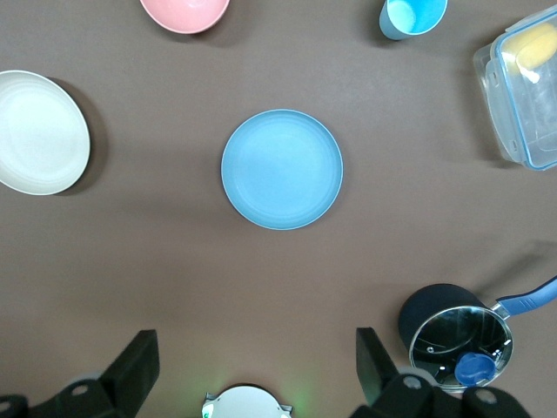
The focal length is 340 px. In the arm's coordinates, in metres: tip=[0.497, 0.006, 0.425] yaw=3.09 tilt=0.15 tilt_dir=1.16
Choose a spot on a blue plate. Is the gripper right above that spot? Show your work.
Blue plate: pixel (282, 168)
Where the gripper would land: (285, 180)
Error right in the picture ≈ -0.004 m
Error up in the picture ≈ 0.021 m
Picture right, in the arm's axes = (cos(yaw), sin(yaw)) = (cos(3.09), sin(3.09)) = (-0.999, 0.052)
Picture up, in the arm's axes = (-sin(yaw), cos(yaw)) = (-0.052, -0.999)
Move = error right · picture right + error up · picture up = -0.004 · (-0.999, 0.052) + 0.021 · (-0.052, -0.999) = (0.003, -0.021) m
Target = tip + move = (0.497, 0.006) + (0.003, -0.021) = (0.500, -0.015) m
Length of the move = √(0.003² + (-0.021)²) = 0.021 m
Lined up (within 0.02 m)? 0.021 ≥ 0.02, so no
